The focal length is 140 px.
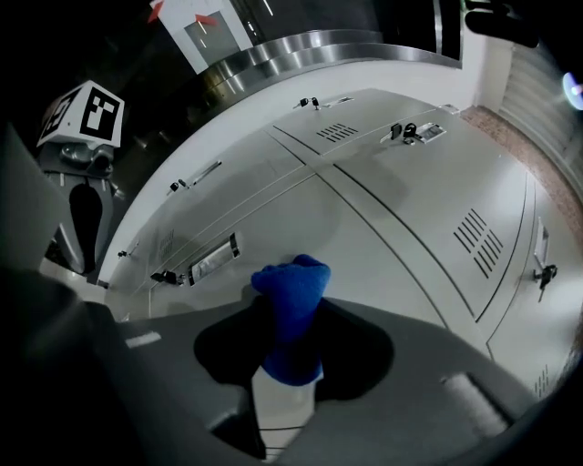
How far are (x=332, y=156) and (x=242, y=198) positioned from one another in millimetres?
168

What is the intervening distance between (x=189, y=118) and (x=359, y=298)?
0.561 metres

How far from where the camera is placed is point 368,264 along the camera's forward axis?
0.117 meters

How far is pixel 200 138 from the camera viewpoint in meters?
0.336

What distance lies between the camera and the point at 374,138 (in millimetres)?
196

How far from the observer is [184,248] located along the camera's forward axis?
0.223 metres

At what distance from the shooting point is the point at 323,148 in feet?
0.729

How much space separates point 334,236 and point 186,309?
232 mm

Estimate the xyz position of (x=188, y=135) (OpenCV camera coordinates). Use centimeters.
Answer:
(-32.0, -29.0, 31.0)

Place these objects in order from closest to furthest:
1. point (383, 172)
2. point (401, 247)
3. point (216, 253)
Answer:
point (401, 247) < point (383, 172) < point (216, 253)

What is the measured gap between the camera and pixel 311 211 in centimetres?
16.8

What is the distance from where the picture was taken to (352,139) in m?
0.212

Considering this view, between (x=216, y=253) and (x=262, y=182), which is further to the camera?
(x=262, y=182)

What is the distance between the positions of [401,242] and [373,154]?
147 millimetres

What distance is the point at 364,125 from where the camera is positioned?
0.737 ft

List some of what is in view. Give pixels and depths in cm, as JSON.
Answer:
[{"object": "door", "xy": [383, 245], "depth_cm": 12.1}]

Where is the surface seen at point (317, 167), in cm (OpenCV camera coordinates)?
(3.9, -9.7, 20.3)

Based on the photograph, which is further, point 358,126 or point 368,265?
point 358,126
